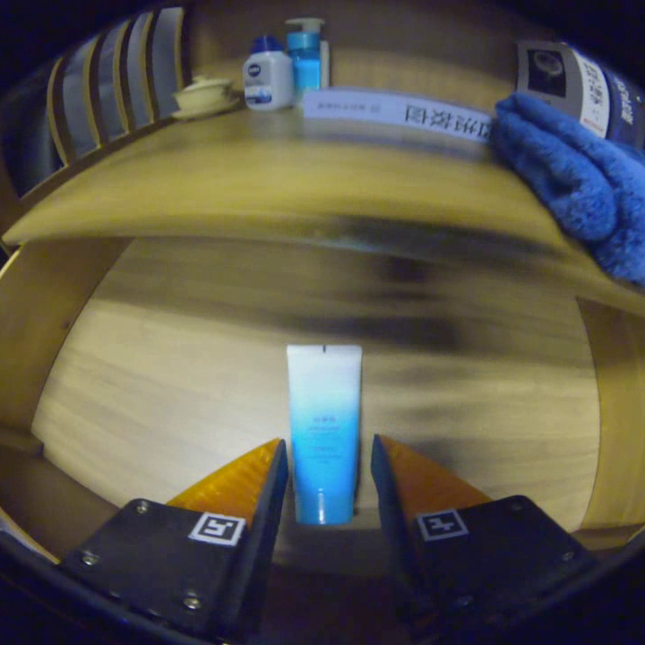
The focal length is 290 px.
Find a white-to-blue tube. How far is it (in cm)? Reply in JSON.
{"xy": [324, 431], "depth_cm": 13.0}
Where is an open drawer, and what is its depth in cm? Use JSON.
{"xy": [154, 384], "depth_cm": 16.4}
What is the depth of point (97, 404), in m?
0.15
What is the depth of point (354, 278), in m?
0.21
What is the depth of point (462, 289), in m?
0.20
